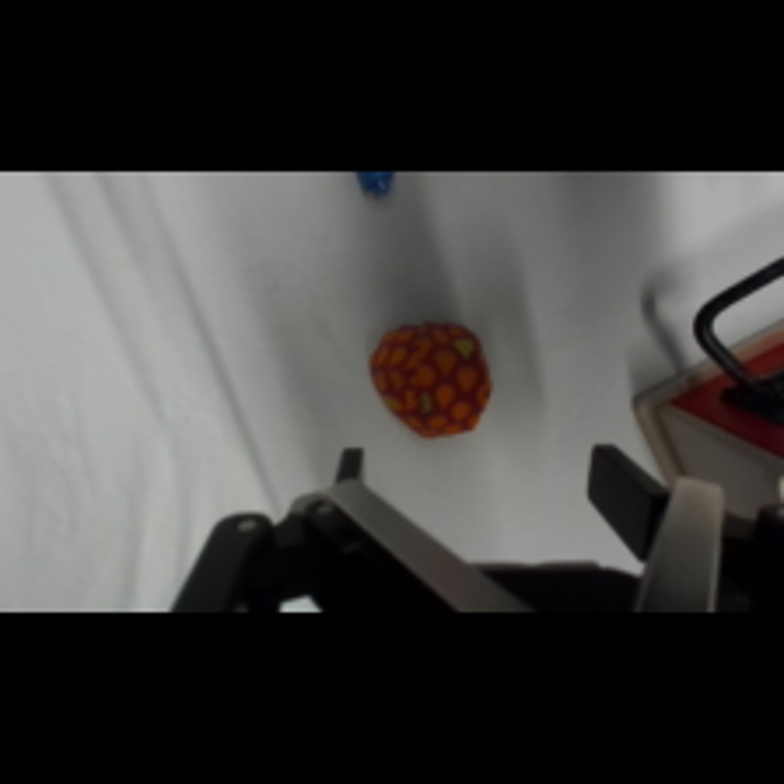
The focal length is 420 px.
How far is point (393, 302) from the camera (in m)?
0.254
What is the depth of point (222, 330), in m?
0.256
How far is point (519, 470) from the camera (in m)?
0.287
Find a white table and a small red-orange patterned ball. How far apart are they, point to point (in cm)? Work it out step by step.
White table: at (159, 351), depth ≈ 25.8 cm
Small red-orange patterned ball: at (432, 379), depth ≈ 21.3 cm
Gap in the image plane ≈ 16.4 cm
Depth gap = 25.8 - 21.3 = 4.5 cm
Distance = sqrt(gap in the image plane^2 + depth gap^2) = sqrt(16.4^2 + 4.5^2) = 17.0 cm
